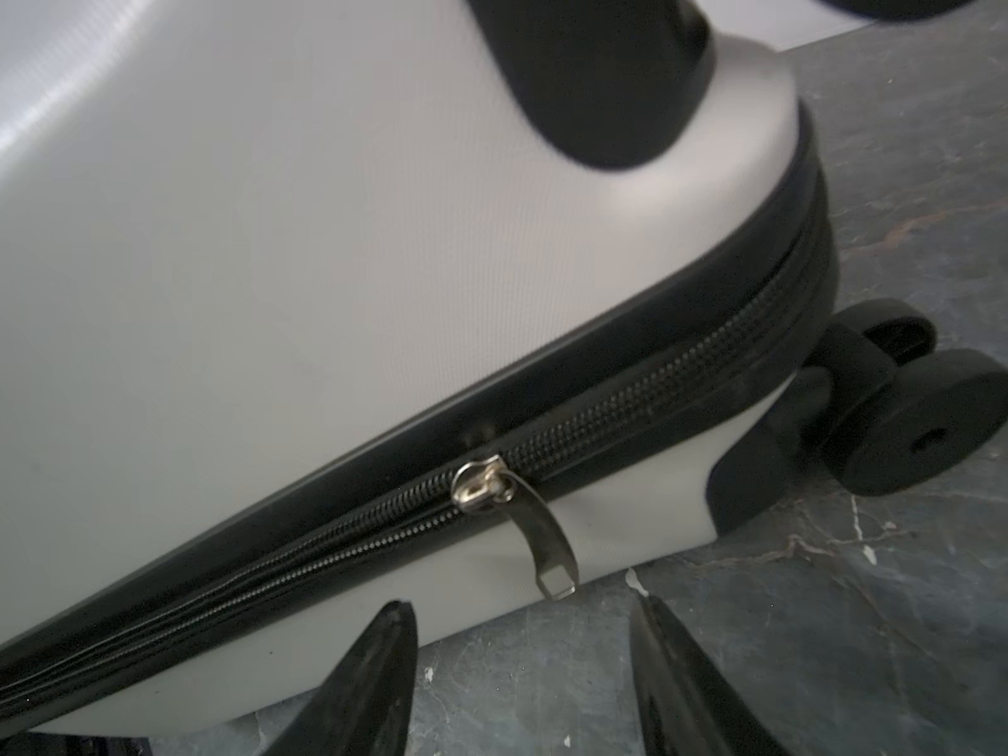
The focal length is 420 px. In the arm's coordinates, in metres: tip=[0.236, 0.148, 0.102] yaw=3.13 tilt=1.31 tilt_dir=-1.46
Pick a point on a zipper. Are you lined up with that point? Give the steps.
Zipper: pixel (481, 486)
Going straight down, the gripper lands at: (634, 713)
Offset right in the image ~ 0.001 m
Offset up in the image ~ 0.017 m
Image right, in the arm's axes = (cos(yaw), sin(yaw)) = (cos(3.13), sin(3.13)) = (-1.000, 0.012)
Image up, in the arm's axes = (-sin(yaw), cos(yaw)) = (-0.012, -1.000)
Move = offset right * image right + offset up * image up = 0.001 * (-1.000, 0.012) + 0.017 * (-0.012, -1.000) = (-0.001, -0.017) m
New position = tip + move = (0.236, 0.148) + (-0.001, -0.017) = (0.235, 0.131) m
Distance to move = sqrt((-0.001)**2 + (-0.017)**2) = 0.017 m
Lined up (within 0.02 m)? 0.017 < 0.02, so yes
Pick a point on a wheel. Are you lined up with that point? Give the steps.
Wheel: pixel (952, 397)
Going straight down, the gripper lands at: (634, 713)
Offset right in the image ~ 0.121 m
Offset up in the image ~ 0.055 m
Image right, in the arm's axes = (cos(yaw), sin(yaw)) = (cos(3.13), sin(3.13)) = (-1.000, 0.012)
Image up, in the arm's axes = (-sin(yaw), cos(yaw)) = (-0.012, -1.000)
Move = offset right * image right + offset up * image up = 0.121 * (-1.000, 0.012) + 0.055 * (-0.012, -1.000) = (-0.122, -0.054) m
New position = tip + move = (0.236, 0.148) + (-0.122, -0.054) = (0.114, 0.094) m
Distance to move = sqrt((-0.122)**2 + (-0.054)**2) = 0.133 m
Lined up (within 0.02 m)? 0.133 >= 0.02, so no
